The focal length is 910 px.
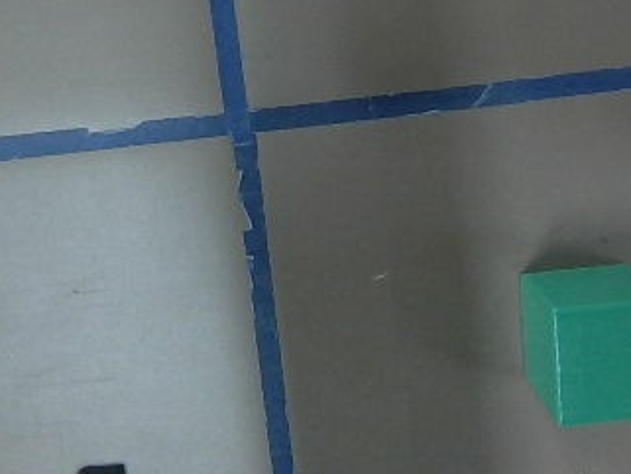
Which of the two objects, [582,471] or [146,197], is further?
[582,471]

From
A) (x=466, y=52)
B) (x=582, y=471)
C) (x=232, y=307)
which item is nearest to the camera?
(x=466, y=52)

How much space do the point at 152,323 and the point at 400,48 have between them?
16.1cm

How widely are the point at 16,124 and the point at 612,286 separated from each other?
25.6cm

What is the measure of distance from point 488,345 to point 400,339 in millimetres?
40

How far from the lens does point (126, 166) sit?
0.39m

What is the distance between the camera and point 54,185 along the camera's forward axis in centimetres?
38.7

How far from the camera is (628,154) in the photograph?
0.39 meters

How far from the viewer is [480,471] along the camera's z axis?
1.405 feet

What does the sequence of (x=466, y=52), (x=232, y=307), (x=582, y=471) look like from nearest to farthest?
(x=466, y=52)
(x=232, y=307)
(x=582, y=471)

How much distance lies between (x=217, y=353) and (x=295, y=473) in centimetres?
6.7

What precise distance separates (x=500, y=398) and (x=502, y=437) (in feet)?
0.06

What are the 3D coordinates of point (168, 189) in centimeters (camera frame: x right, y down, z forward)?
(-6.3, -2.0, 38.9)

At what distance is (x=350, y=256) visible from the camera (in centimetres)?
40.0

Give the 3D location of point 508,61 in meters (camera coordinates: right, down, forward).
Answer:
(0.082, -0.074, 0.380)

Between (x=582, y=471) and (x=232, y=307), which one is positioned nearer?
(x=232, y=307)

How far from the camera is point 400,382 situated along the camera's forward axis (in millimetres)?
416

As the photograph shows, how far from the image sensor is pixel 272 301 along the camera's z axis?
40.4 cm

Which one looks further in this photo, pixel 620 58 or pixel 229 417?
pixel 229 417

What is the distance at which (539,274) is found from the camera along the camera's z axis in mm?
400

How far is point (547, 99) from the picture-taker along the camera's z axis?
385 millimetres

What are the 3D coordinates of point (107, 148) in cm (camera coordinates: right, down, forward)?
(-8.8, -3.7, 38.4)

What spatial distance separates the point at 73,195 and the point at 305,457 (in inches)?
6.16
